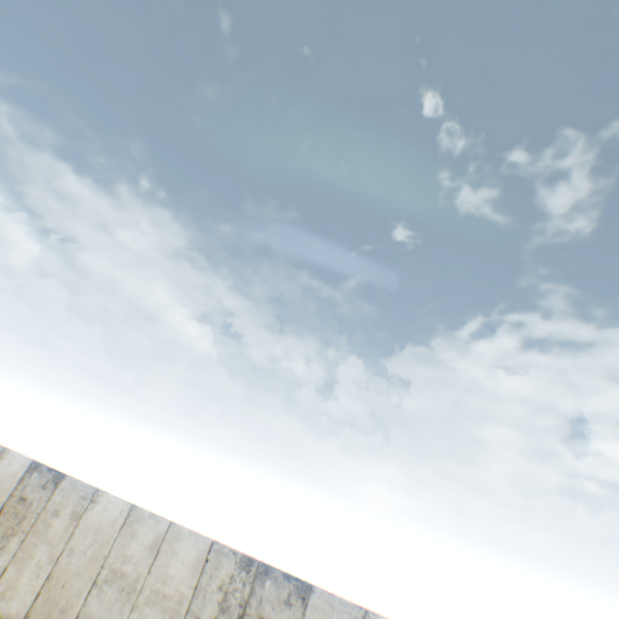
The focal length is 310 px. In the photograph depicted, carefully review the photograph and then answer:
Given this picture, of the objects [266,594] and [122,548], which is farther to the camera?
[122,548]

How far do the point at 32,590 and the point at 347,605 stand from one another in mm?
7463

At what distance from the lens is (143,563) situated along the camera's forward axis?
24.1 ft

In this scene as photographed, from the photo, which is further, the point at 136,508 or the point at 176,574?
the point at 136,508

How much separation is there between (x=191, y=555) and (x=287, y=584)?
239 centimetres

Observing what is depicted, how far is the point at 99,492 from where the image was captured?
834 cm

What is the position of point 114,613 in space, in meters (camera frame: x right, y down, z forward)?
(-4.35, 6.80, 6.91)

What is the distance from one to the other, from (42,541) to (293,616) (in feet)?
21.9

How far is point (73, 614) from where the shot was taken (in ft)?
23.0

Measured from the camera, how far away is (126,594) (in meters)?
7.07

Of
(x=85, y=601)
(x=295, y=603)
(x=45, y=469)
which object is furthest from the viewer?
(x=45, y=469)

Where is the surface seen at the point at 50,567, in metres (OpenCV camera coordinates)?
(-6.33, 6.30, 7.57)

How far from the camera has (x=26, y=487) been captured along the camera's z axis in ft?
28.5

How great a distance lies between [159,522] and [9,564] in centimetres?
387

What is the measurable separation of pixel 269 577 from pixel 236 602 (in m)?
0.82

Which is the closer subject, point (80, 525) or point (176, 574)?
point (176, 574)

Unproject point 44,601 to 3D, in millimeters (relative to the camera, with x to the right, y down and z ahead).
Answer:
(-6192, 6801, 7219)

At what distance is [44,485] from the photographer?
8.66m

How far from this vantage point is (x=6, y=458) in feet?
30.3

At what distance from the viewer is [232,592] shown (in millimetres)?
6820

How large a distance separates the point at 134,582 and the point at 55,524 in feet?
9.27

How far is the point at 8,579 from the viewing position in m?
7.55

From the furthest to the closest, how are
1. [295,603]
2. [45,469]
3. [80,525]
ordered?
[45,469] → [80,525] → [295,603]
